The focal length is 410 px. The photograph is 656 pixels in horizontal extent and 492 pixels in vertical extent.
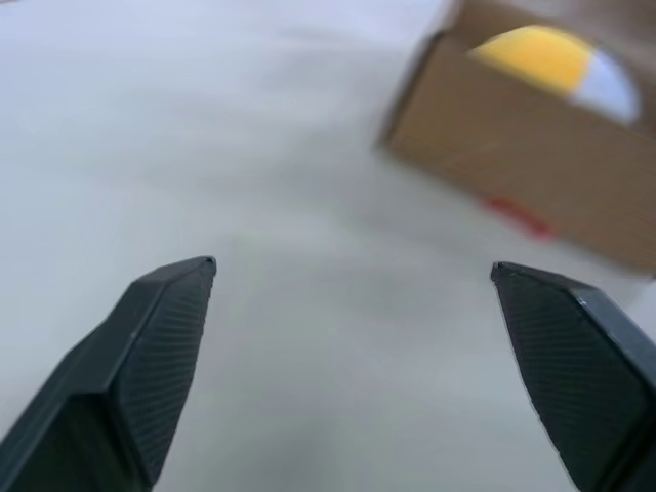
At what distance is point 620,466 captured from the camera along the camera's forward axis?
60 millimetres

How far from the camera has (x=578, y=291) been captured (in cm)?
7.2

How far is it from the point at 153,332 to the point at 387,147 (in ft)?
0.485

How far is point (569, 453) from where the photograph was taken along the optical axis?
0.069m

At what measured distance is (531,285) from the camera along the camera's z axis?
8.4 cm

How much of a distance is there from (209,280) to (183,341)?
19 millimetres

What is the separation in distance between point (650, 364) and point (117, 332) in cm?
8.0

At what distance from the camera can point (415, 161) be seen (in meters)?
0.188

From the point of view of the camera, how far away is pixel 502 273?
0.098 meters

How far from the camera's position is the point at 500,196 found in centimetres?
19.1

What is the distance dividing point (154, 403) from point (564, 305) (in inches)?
2.89

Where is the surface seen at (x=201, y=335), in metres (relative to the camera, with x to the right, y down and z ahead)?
(-0.029, 0.020, 0.093)

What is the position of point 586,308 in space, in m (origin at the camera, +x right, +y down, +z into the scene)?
(0.044, 0.010, 0.069)

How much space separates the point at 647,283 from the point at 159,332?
0.663 ft

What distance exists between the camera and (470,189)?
0.611 feet

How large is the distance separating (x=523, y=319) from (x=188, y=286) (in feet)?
0.235

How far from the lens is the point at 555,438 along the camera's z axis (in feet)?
0.239

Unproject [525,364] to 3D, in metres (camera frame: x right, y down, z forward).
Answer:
(0.042, 0.025, 0.086)
